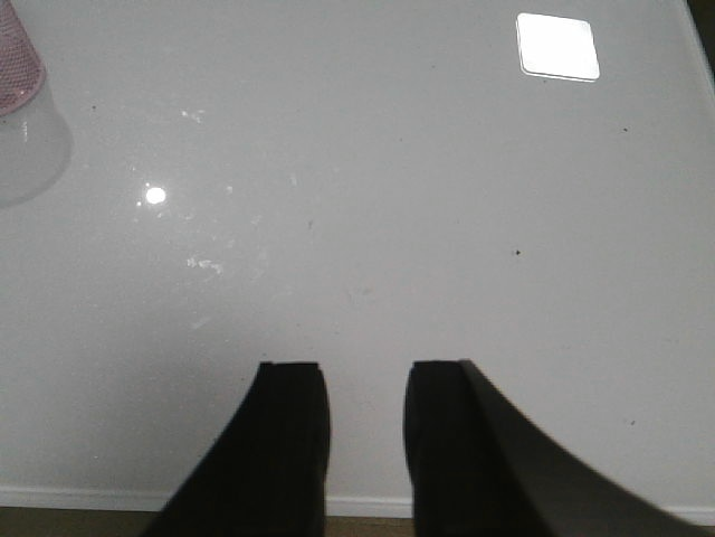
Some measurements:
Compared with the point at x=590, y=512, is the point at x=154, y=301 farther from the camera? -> Yep.
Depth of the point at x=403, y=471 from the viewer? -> 32.4 centimetres.
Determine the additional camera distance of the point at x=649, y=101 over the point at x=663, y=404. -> 11.9 centimetres.
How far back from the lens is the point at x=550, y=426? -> 34.7 centimetres.
